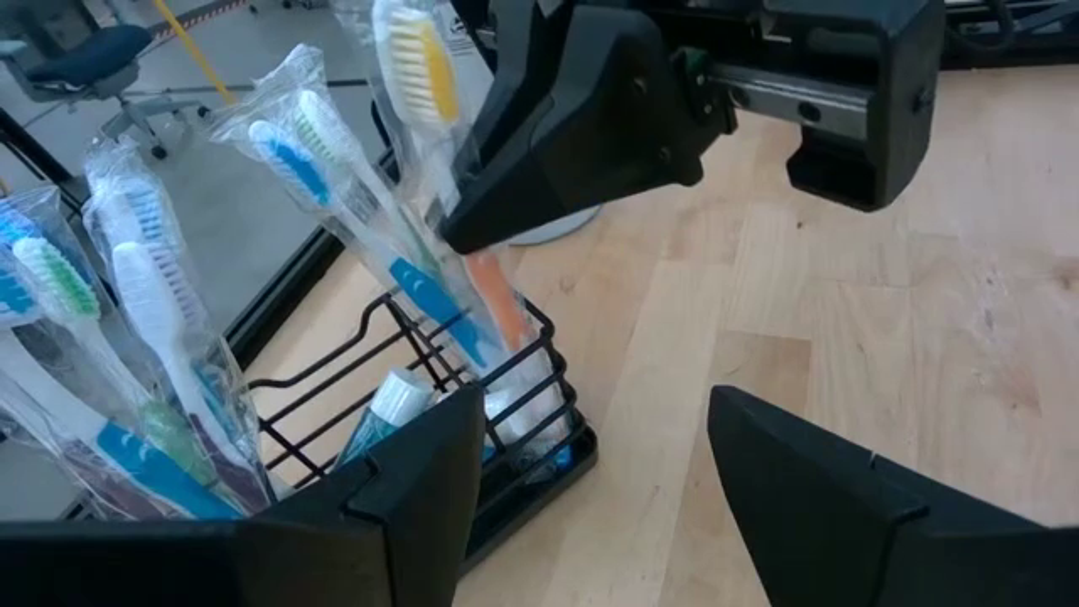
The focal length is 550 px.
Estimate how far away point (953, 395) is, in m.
0.249
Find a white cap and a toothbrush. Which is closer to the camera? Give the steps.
White cap: pixel (402, 397), depth ≈ 23.5 cm
Toothbrush: pixel (282, 152), depth ≈ 17.0 cm
Depths: 17.0 < 23.5
Closer to the camera: toothbrush
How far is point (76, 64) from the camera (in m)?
2.522
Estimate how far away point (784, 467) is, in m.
0.078
